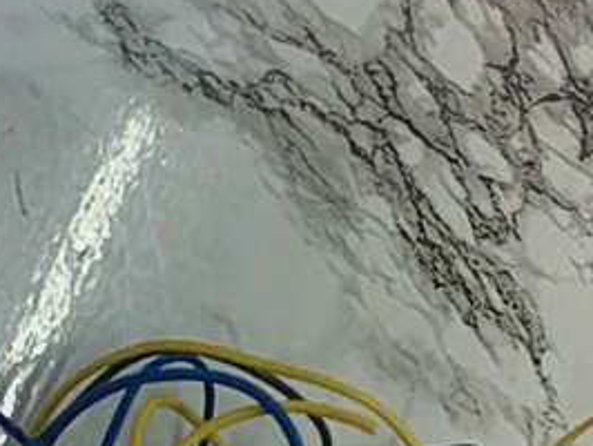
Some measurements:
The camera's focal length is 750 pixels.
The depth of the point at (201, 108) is 162 millimetres.
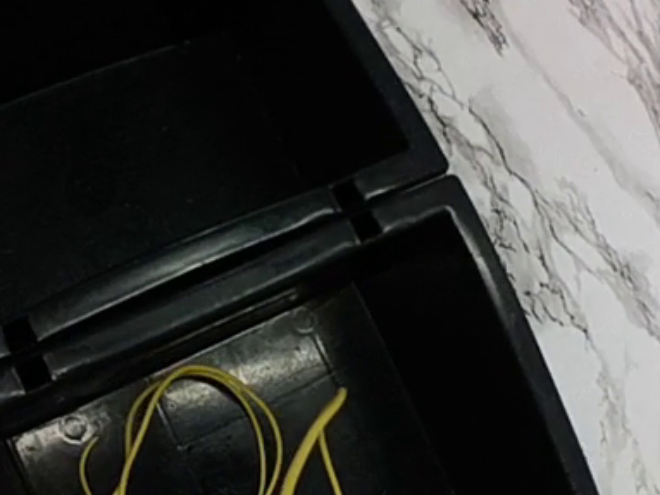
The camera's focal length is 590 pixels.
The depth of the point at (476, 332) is 171 millimetres.
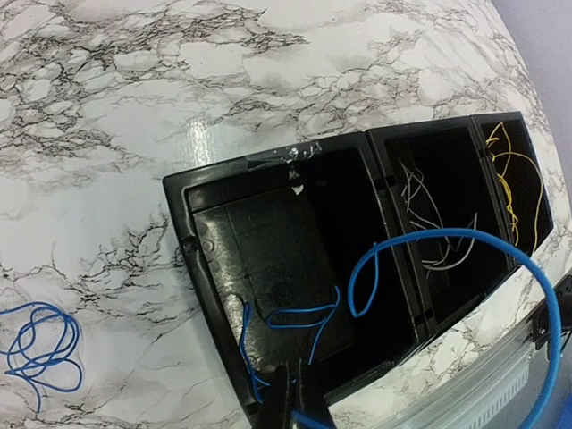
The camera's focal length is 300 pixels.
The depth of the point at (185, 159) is 214 millimetres.
